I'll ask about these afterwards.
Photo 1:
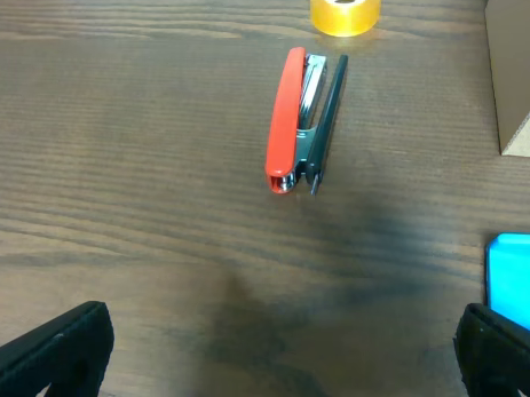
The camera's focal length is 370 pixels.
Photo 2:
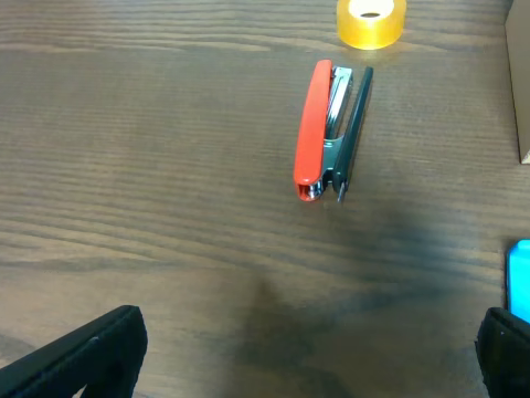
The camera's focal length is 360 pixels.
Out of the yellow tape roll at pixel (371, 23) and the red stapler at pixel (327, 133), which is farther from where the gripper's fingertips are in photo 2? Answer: yellow tape roll
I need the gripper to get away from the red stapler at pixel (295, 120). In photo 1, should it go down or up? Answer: down
